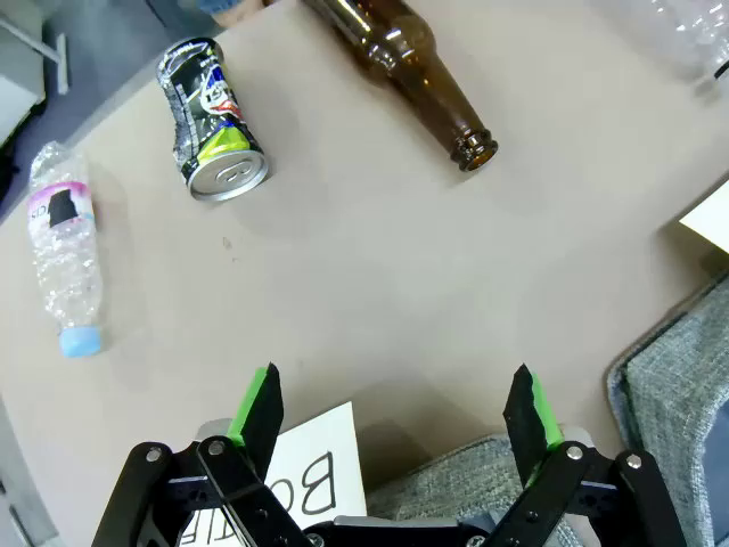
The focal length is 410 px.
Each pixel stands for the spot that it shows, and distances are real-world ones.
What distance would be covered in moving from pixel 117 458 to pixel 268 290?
192 millimetres

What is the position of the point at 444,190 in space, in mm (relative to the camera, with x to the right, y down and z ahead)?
(49, -54, 245)

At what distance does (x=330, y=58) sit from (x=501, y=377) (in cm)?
24.2

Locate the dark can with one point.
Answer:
(213, 120)

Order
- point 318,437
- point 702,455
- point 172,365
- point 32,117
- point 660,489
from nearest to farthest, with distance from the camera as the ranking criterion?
point 660,489 < point 702,455 < point 318,437 < point 172,365 < point 32,117

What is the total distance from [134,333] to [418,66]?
0.866 ft

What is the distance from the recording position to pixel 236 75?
0.277 metres

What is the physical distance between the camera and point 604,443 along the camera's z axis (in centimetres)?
21.4

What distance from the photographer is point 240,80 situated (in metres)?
0.276

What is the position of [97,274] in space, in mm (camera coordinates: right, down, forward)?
(-207, -4, 274)

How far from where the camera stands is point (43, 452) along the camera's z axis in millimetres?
282

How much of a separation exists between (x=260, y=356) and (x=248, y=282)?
4.8 cm

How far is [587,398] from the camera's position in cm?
22.0

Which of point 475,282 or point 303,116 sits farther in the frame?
point 303,116

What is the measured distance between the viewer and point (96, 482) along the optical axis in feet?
0.882

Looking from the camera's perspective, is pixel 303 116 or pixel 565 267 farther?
pixel 303 116

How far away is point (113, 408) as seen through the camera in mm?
270

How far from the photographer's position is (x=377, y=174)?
253 mm
